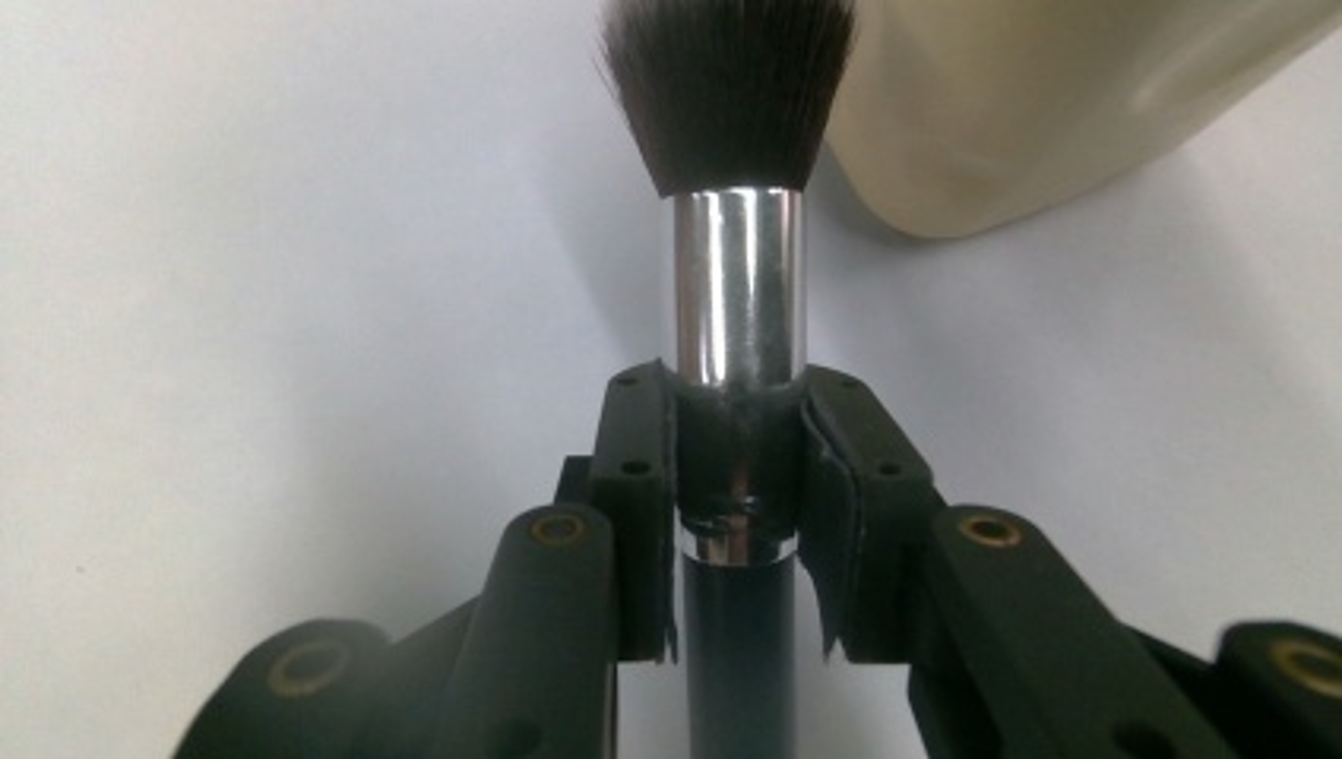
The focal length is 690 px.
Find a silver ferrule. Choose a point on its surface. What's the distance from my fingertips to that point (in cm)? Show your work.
Where the fingertips would meet: at (724, 418), depth ≈ 11.2 cm
Silver ferrule: at (739, 276), depth ≈ 8.2 cm
Forward = object depth - fingertip depth = 8.2 - 11.2 = -3.0 cm
Right of the fingertips ≈ -0.1 cm
Down from the fingertips ≈ -1.9 cm
Distance = sqrt(forward^2 + right^2 + down^2) = sqrt((-3.0)^2 + (-0.1)^2 + (-1.9)^2) = 3.6 cm
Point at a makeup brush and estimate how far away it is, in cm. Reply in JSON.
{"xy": [723, 64], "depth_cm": 7.9}
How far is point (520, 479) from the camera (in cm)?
15.2
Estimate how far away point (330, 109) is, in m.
0.174
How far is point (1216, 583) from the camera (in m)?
0.139
